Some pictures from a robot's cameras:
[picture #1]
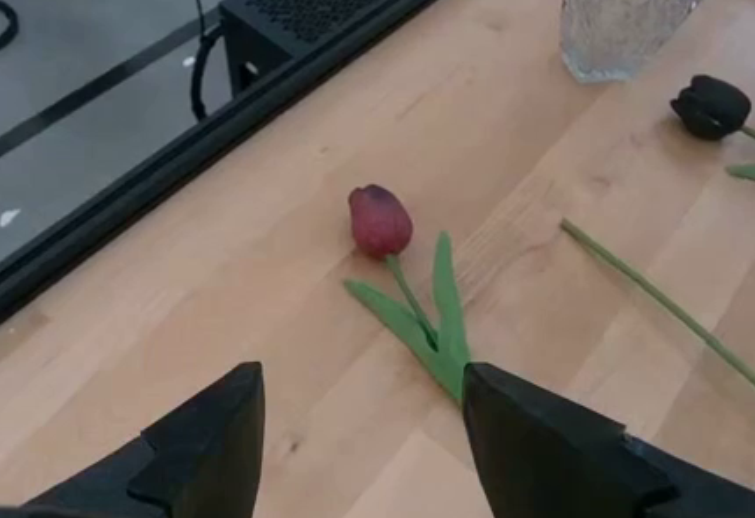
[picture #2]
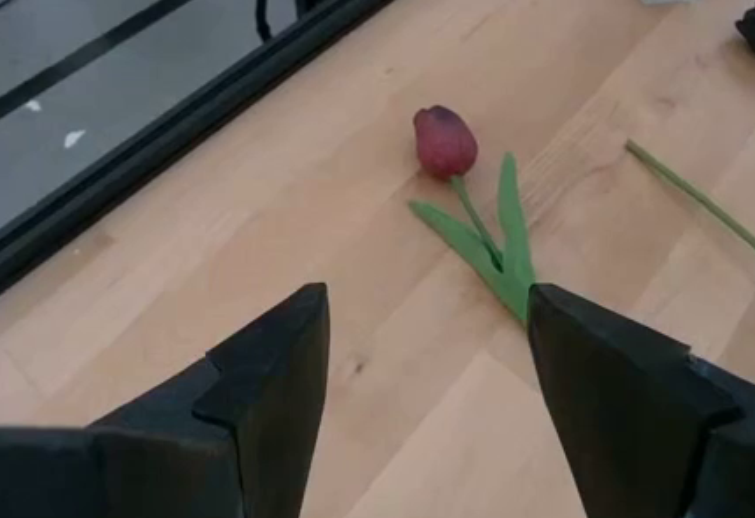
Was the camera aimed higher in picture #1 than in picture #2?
Yes.
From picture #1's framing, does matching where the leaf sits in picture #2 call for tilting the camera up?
No.
